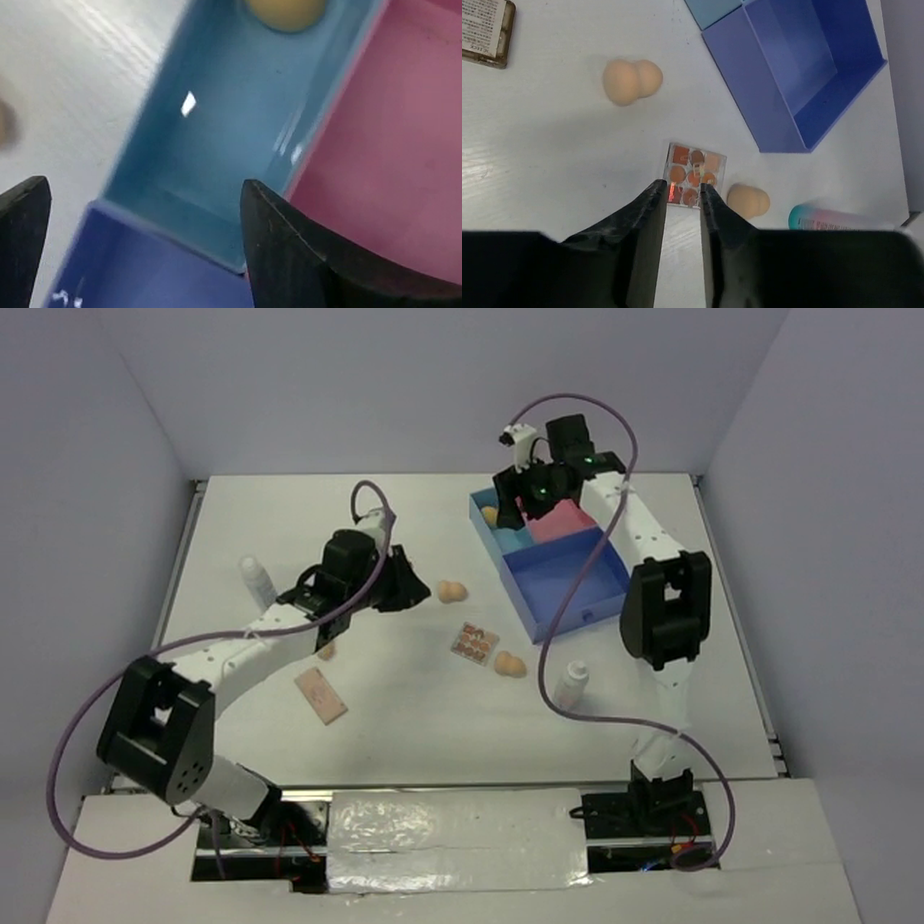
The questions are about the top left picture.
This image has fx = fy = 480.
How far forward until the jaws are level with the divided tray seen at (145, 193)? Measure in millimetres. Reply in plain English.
For the fingertips to be even with the divided tray seen at (145, 193), the arm must advance 58 mm.
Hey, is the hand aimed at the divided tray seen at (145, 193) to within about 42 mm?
Nope.
